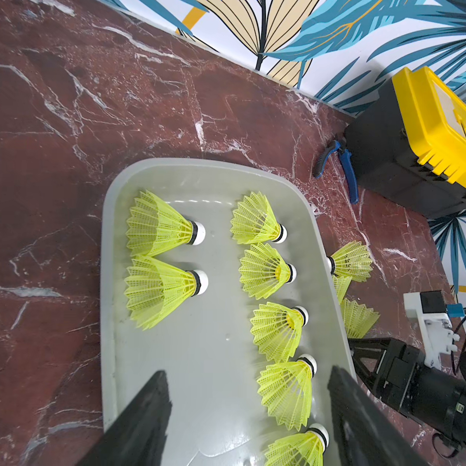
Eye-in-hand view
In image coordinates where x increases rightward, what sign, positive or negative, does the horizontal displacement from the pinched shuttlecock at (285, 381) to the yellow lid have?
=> positive
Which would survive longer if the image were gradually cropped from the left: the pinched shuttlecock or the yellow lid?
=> the yellow lid
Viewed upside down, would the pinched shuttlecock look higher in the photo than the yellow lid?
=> yes
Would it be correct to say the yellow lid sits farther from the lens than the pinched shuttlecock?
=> yes
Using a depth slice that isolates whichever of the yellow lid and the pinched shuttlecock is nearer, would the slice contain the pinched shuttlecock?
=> yes
